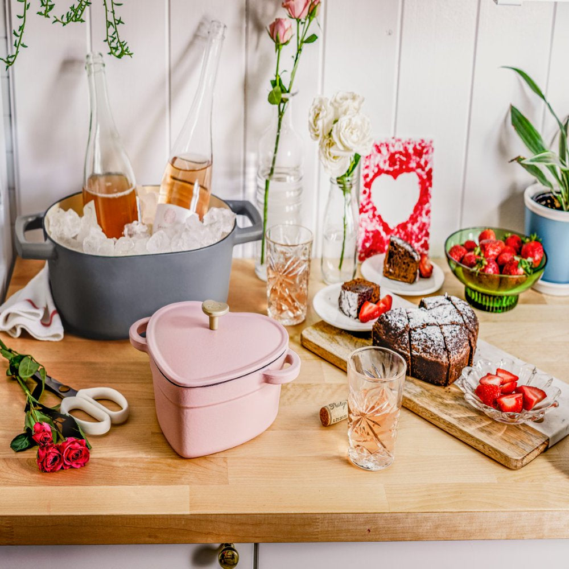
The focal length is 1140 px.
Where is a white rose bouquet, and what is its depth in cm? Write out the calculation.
Location: (341, 137)
Edge pixels: (337, 93), (341, 268)
Apparent size = sqrt((341 - 337)**2 + (268 - 93)**2) = 175 px
Physical size ~ 24.6 cm
Distance from the camera = focal length * physical size / apparent size = 1140 * 24.6 / 175 = 160.3 cm
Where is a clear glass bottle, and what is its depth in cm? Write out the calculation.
Location: (192, 146)
Edge pixels: (175, 221), (219, 21)
Apparent size = sqrt((219 - 175)**2 + (221 - 21)**2) = 205 px
Physical size ~ 30.1 cm
Distance from the camera = focal length * physical size / apparent size = 1140 * 30.1 / 205 = 167.4 cm
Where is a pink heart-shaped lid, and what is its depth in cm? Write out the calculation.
Location: (210, 346)
Edge pixels: (147, 343), (287, 345)
Apparent size = sqrt((287 - 147)**2 + (345 - 343)**2) = 140 px
Physical size ~ 16.9 cm
Distance from the camera = focal length * physical size / apparent size = 1140 * 16.9 / 140 = 137.6 cm
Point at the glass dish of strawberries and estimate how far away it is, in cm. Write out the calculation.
Location: (508, 391)
Edge pixels: (457, 379), (557, 401)
Apparent size = sqrt((557 - 457)**2 + (401 - 379)**2) = 102 px
Physical size ~ 12.9 cm
Distance from the camera = focal length * physical size / apparent size = 1140 * 12.9 / 102 = 144.2 cm
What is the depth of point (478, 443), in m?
1.40
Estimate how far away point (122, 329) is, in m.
1.55
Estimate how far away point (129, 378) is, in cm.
150.6
